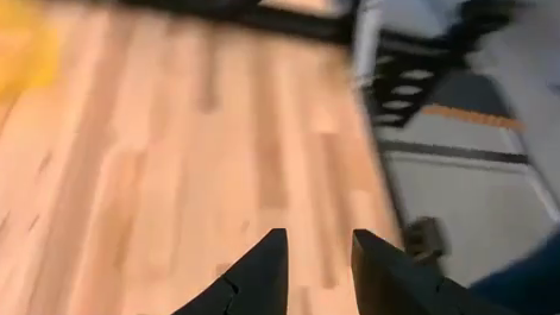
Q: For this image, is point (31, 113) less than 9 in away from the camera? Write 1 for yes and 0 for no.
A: 0
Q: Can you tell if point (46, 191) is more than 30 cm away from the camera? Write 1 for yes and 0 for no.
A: 1
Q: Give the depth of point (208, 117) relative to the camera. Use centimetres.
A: 53.9 cm
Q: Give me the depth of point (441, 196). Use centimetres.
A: 178.6 cm
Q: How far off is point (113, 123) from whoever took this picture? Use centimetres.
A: 48.9 cm
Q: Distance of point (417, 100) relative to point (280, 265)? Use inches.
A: 33.3 in
